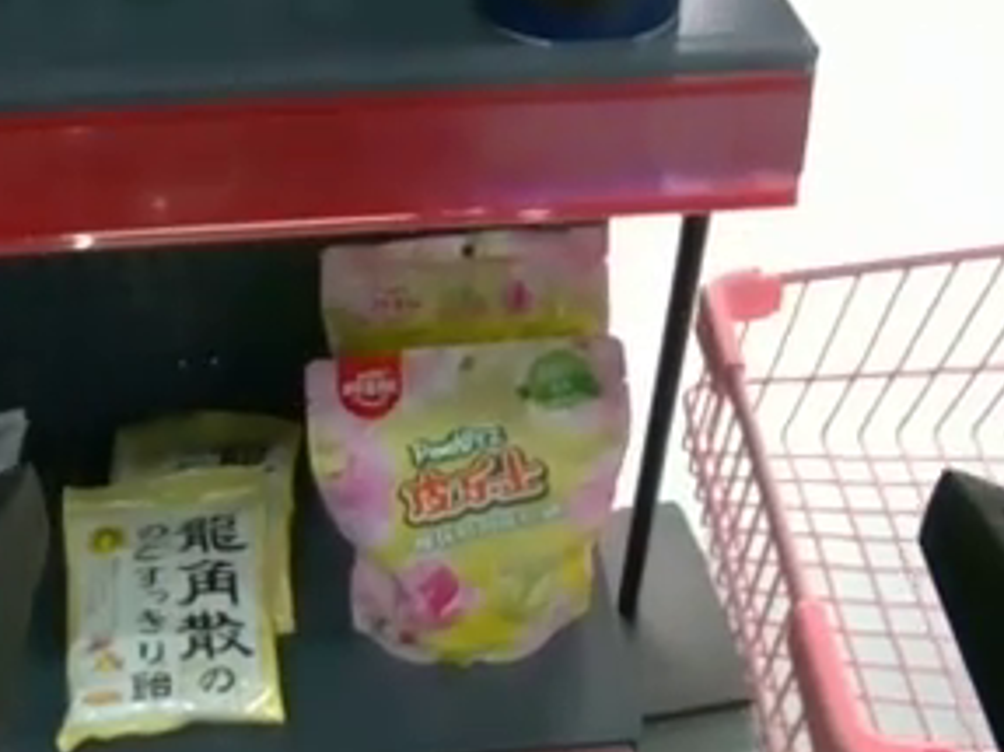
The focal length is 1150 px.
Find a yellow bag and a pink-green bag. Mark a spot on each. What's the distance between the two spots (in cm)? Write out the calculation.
Yellow bag: at (166, 599), depth ≈ 72.3 cm
Pink-green bag: at (467, 473), depth ≈ 62.2 cm
Difference across the image ≈ 19.6 cm
Depth difference = 72.3 - 62.2 = 10.1 cm
Distance = √(difference across the image² + depth difference²) = √(19.6² + 10.1²) = 22.0 cm
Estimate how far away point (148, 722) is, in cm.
67.5
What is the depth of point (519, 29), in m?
0.341
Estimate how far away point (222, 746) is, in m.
0.679
